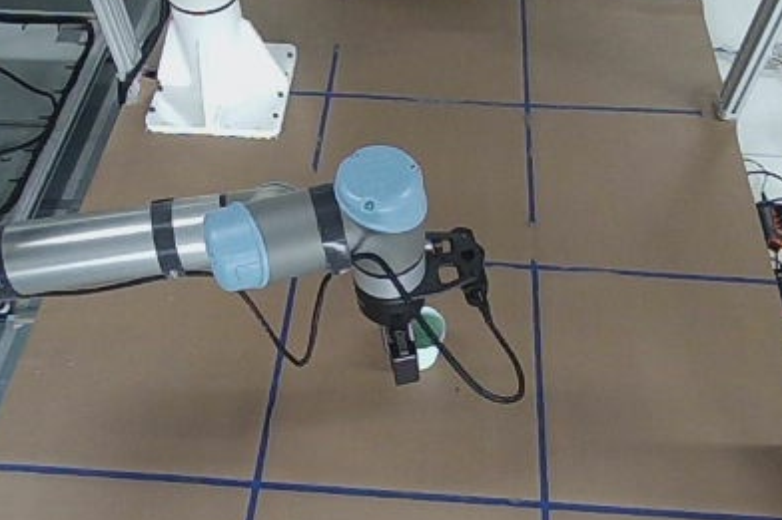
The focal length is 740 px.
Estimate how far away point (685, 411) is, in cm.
108.7
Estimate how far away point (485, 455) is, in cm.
104.6
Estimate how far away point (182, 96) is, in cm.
145.0
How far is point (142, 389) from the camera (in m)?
1.105
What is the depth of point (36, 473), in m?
1.030
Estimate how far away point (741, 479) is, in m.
1.028
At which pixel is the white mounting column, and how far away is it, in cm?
(212, 72), 135.9 cm
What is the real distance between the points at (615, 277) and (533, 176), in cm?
25.3
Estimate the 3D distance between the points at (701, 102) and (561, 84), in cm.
27.5
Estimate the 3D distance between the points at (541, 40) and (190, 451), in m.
1.107
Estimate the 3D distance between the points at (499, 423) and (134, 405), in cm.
53.8
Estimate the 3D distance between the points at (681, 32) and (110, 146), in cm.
121.3
